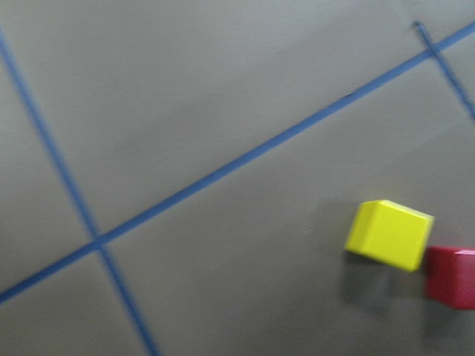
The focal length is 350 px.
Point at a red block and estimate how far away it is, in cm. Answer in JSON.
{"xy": [450, 277], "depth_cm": 30.9}
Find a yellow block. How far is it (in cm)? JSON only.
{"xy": [390, 233], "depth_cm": 30.2}
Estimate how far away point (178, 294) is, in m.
0.345
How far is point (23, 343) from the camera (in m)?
0.340
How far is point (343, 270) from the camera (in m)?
0.347
